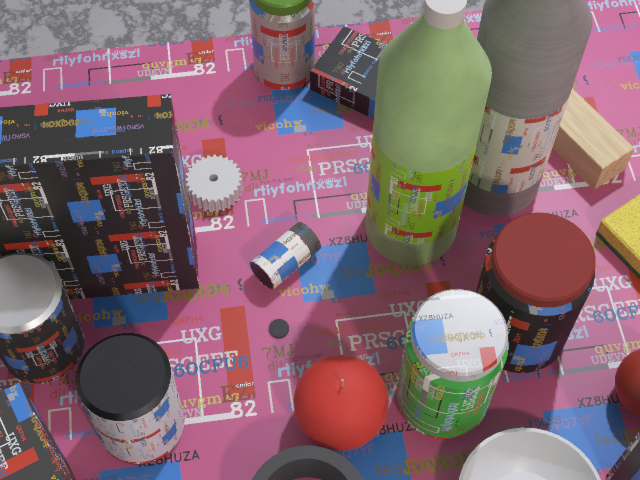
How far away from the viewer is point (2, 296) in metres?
0.864

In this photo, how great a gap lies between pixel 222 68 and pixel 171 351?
328 mm

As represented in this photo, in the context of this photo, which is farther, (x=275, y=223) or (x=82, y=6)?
(x=82, y=6)

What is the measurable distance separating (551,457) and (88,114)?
1.544 ft

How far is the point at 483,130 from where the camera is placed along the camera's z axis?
3.073 ft

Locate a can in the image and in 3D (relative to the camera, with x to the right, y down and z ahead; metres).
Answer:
(131, 397), at (-0.145, 0.121, 0.820)

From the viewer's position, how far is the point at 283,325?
97.2 cm

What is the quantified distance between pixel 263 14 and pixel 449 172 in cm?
26.5

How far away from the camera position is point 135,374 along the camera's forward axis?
2.724ft

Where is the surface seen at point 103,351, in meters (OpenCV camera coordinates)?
(-0.170, 0.088, 0.840)

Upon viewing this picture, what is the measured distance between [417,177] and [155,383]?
26.9cm

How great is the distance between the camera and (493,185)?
99.3 centimetres

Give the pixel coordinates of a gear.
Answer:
(214, 183)

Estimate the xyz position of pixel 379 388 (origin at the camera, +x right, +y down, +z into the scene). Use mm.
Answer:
(49, 122, 878)

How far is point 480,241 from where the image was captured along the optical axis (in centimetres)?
102.1

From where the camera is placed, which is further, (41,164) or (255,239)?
(255,239)

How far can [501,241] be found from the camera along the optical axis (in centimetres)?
86.0

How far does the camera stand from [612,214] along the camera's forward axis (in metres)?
1.007

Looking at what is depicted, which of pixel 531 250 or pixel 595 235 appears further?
pixel 595 235
